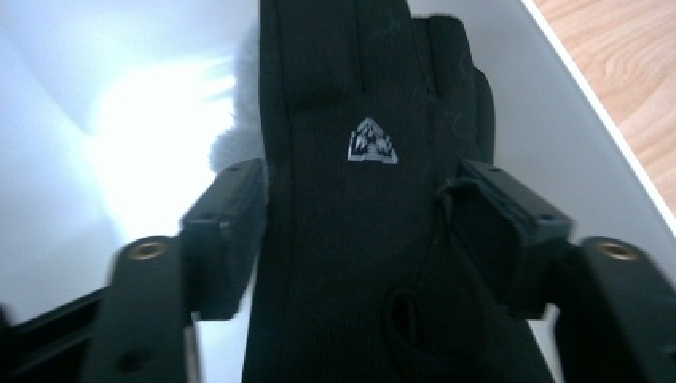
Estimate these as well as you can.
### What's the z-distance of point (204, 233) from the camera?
7.1 cm

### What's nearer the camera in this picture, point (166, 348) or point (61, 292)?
Point (166, 348)

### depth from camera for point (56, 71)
19.9 cm

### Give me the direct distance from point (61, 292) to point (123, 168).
7.0 cm

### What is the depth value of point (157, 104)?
20.4 cm

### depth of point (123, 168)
19.2 cm

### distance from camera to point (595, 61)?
25.2 cm

